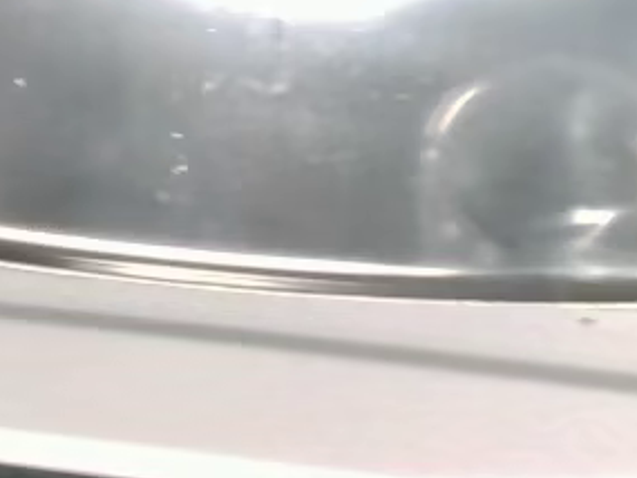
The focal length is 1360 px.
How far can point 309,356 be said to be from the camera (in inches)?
8.10

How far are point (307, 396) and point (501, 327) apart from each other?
1.21 inches

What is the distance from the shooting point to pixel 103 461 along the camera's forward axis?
0.204 metres

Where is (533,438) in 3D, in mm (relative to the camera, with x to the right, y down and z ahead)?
(31, 29, 198)

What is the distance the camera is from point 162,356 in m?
0.208

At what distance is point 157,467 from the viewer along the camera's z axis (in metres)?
0.203

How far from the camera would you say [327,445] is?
20.1 cm

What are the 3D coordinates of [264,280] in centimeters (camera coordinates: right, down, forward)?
(-0.8, 0.6, 19.6)

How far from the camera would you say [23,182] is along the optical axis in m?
0.204

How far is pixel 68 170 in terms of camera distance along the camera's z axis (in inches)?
8.02

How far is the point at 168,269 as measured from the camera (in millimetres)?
198

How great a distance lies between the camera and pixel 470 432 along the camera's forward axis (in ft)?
0.653

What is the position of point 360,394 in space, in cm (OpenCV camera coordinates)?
(0.6, 2.3, 20.3)
